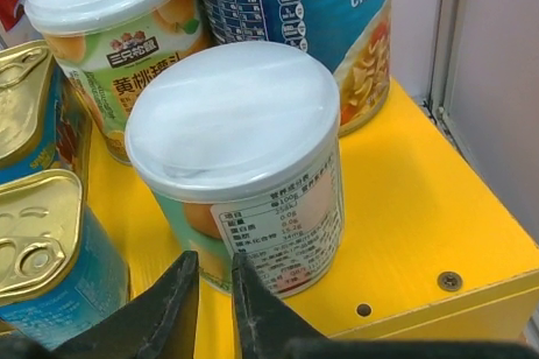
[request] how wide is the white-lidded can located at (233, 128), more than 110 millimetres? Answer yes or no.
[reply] No.
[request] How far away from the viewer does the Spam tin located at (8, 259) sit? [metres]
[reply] About 0.149 metres.
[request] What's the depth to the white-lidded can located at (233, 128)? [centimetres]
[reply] About 13.1 centimetres.
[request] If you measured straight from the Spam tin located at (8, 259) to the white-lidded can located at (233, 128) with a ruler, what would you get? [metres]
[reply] About 0.086 metres.
